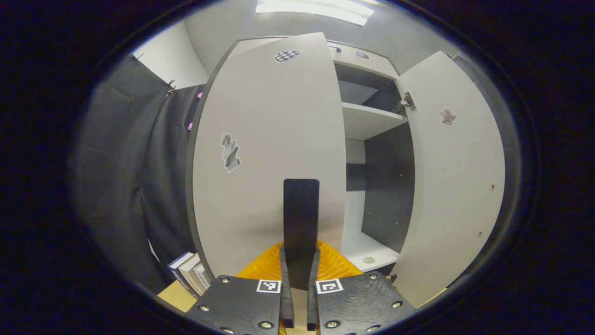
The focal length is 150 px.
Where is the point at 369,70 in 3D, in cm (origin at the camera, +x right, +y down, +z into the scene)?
(14.6, -22.7, 20.4)

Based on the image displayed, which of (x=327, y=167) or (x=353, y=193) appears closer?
(x=327, y=167)

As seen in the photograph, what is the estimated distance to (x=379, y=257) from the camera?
0.192 metres

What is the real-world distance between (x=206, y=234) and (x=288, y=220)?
129mm

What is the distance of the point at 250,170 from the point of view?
6.48 inches

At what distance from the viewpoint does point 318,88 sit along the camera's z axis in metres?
0.174

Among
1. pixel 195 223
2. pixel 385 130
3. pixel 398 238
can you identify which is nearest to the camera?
pixel 195 223

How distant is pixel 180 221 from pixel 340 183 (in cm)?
58.5

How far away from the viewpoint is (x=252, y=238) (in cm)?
15.7

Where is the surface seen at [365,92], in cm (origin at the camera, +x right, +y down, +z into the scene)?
(17.0, -21.7, 29.1)

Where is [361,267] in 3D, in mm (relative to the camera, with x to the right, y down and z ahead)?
(104, 176, 172)

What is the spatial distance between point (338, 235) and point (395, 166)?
8.04 inches

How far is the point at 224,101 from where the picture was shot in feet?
0.546

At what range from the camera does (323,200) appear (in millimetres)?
157

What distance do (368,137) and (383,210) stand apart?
21.2cm

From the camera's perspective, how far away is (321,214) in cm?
15.4

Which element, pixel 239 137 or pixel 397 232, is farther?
pixel 397 232

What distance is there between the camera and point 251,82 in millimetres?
170

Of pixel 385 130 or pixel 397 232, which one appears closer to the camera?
pixel 397 232

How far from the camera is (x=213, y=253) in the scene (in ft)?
0.505

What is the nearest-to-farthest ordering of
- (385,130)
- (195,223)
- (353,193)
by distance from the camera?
(195,223) < (385,130) < (353,193)

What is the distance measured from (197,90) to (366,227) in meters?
1.370

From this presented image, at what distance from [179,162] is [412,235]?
0.701m
